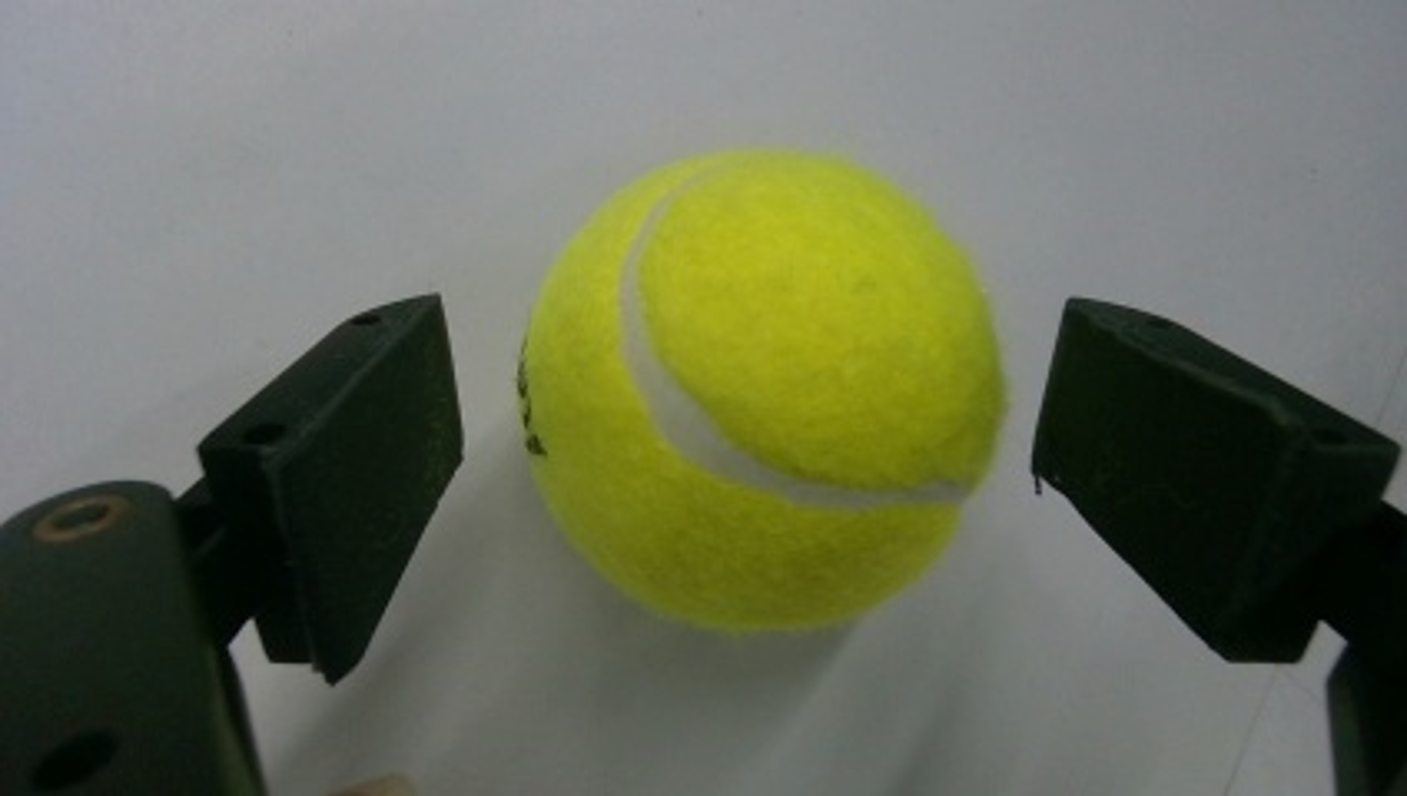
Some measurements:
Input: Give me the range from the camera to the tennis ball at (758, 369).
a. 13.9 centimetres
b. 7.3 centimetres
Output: b.
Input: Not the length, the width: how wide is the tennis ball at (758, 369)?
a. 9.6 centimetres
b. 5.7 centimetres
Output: b.
